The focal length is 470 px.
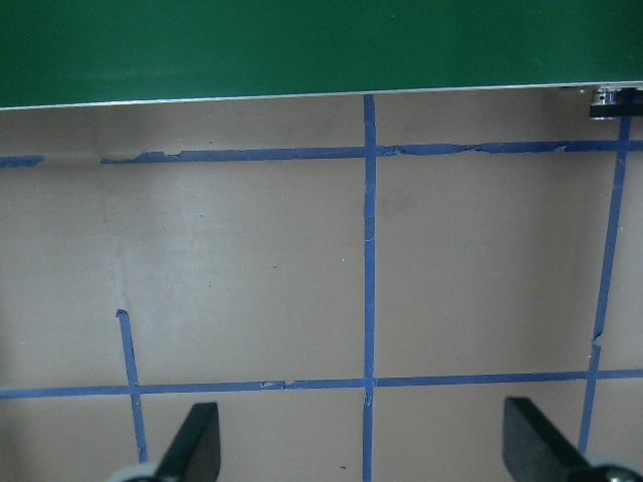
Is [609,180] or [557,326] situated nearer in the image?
[609,180]

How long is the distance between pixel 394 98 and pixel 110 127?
10.17 inches

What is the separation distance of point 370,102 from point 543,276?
0.242m

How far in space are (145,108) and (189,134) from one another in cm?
4.4

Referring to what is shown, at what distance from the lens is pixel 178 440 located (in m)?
0.121

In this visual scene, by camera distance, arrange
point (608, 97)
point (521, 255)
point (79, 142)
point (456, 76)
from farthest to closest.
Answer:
point (521, 255) > point (79, 142) > point (608, 97) > point (456, 76)

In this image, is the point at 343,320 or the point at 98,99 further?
the point at 343,320

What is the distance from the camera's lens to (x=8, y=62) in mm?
341

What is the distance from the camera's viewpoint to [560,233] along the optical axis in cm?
45.5

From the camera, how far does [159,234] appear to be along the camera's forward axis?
448 millimetres

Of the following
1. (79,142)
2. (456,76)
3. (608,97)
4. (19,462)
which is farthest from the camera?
(19,462)

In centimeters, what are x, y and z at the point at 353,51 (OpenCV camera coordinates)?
(2.2, -14.0, 34.5)

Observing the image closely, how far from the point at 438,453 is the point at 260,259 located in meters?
0.291

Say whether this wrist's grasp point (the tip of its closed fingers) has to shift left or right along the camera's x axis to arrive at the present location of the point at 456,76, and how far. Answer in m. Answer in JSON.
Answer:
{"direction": "right", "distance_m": 0.087}

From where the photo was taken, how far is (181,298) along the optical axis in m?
0.464

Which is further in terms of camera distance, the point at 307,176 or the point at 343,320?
the point at 343,320

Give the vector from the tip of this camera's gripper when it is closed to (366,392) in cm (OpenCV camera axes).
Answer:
(3.3, 10.2, 33.3)

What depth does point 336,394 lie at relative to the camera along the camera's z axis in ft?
1.619

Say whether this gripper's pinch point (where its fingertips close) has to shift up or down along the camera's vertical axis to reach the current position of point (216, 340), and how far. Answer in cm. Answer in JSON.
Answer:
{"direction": "down", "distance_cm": 4.4}

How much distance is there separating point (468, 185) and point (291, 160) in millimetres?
168

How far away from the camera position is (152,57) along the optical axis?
34.5 cm

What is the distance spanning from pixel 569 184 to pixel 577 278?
0.317ft

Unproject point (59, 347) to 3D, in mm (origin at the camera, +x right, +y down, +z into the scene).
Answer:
(-269, 109, 474)

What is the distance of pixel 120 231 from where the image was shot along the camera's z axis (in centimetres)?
44.6

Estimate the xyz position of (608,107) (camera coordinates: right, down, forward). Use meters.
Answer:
(0.234, -0.109, 0.382)

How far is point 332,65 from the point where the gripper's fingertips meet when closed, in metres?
0.265

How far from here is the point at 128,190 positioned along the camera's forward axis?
43.7 centimetres
